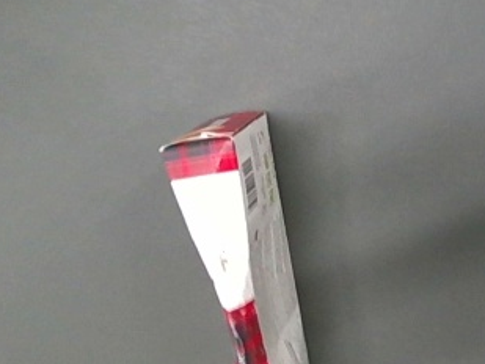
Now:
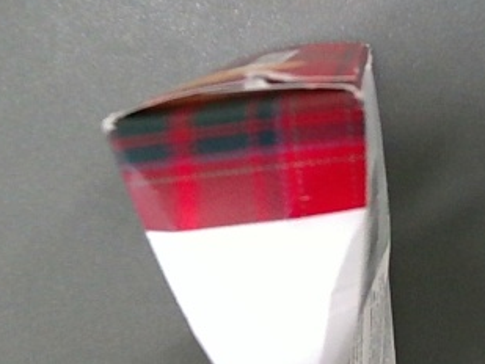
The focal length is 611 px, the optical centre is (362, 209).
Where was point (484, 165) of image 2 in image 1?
[329, 167]
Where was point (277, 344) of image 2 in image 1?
[194, 223]
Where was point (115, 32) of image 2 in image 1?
[155, 105]
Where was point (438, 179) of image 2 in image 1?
[307, 174]
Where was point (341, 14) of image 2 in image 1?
[257, 97]
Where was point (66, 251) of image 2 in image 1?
[133, 207]
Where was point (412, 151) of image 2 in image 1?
[293, 160]
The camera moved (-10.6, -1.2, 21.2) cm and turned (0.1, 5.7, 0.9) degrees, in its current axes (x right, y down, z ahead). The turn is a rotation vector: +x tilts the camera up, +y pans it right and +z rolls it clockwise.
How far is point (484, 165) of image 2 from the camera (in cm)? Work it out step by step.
Match in image 1: (329, 167)
Lens distortion: small
Without the rotation = (329, 167) rotated by (-0.1, -5.7, -0.9) degrees = (267, 169)
Shift in x = 267 − 484 = -217 px
Pixels from centre = 267 − 362 = -95 px
Depth = (focal length × move right − pixels from centre × move ahead) ÷ shift = (611 × (-10.6) − (-95) × 21.2) ÷ (-217) = (-6476.6 − (-2014)) ÷ (-217) = -4462.6 ÷ (-217) = 20.6 cm
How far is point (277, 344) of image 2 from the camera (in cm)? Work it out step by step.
Match in image 1: (194, 223)
Lens distortion: small
Without the rotation = (194, 223) rotated by (-0.1, -5.7, -0.9) degrees = (127, 228)
Shift in x = 127 − 277 = -150 px
Pixels from centre = 127 − 362 = -235 px
Depth = (focal length × move right − pixels from centre × move ahead) ÷ shift = (611 × (-10.6) − (-235) × 21.2) ÷ (-150) = (-6476.6 − (-4982)) ÷ (-150) = -1494.6 ÷ (-150) = 10.0 cm
